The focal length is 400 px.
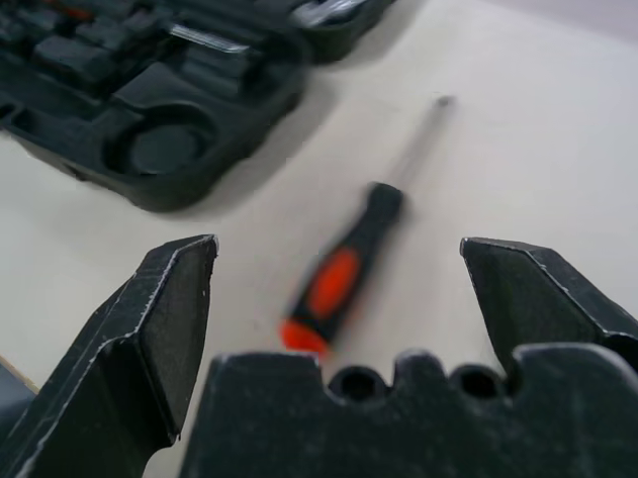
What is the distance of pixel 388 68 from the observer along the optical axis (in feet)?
0.881

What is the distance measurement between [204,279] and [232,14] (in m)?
0.221

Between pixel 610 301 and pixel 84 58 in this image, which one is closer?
pixel 610 301

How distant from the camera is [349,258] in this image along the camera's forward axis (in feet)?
0.544

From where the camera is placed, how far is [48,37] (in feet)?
0.769

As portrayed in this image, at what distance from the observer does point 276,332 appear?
17.1 centimetres

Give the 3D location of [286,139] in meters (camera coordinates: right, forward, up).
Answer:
(-0.018, 0.230, 0.057)

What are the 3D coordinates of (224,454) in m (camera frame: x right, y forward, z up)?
(-0.010, 0.042, -0.023)

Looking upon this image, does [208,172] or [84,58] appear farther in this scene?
[84,58]

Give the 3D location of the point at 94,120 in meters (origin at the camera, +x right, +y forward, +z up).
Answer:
(-0.118, 0.207, 0.062)

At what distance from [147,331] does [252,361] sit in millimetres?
18

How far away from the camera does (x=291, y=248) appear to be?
193mm

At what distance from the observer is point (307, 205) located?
20.6 centimetres

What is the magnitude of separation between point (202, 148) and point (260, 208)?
0.139ft

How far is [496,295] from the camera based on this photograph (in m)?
0.089

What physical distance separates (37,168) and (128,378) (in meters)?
0.208

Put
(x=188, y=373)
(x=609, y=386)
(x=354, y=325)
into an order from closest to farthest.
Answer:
(x=609, y=386)
(x=188, y=373)
(x=354, y=325)

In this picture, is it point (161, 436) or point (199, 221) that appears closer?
point (161, 436)

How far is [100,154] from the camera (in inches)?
7.60

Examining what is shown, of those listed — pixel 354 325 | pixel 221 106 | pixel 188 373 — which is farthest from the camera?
pixel 221 106

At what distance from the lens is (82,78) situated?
227mm

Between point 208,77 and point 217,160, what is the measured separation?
0.260 feet

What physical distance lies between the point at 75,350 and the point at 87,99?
0.226 m
